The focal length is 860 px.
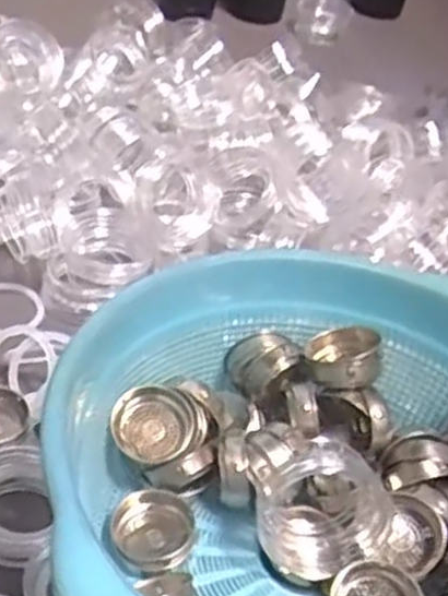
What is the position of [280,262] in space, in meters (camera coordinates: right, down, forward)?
(0.032, -0.020, 0.515)

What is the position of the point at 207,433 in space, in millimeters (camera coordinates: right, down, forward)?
(-10, 78, 492)

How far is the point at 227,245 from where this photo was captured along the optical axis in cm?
74.4

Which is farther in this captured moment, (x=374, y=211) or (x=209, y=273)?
(x=374, y=211)

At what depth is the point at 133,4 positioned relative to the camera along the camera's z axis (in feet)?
3.00

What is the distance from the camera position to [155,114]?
0.83m

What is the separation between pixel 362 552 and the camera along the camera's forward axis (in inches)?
18.59

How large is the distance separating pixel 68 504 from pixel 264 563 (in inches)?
6.08

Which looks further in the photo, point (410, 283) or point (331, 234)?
point (331, 234)

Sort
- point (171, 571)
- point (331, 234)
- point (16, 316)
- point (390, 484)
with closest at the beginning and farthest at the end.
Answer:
point (171, 571) → point (390, 484) → point (16, 316) → point (331, 234)

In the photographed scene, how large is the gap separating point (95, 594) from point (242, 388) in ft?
0.73

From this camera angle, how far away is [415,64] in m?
1.09

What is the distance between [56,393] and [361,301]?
0.681ft

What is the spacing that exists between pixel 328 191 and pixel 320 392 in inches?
11.53

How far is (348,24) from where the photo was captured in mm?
1123

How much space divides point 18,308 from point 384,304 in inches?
11.17

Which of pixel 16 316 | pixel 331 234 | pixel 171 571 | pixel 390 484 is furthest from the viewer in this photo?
pixel 331 234

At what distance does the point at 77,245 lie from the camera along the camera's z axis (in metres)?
0.66

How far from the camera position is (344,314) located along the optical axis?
21.02 inches

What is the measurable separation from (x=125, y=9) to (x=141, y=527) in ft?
2.04

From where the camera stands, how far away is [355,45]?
1.12 meters

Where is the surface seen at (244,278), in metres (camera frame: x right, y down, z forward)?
(0.011, -0.011, 0.512)
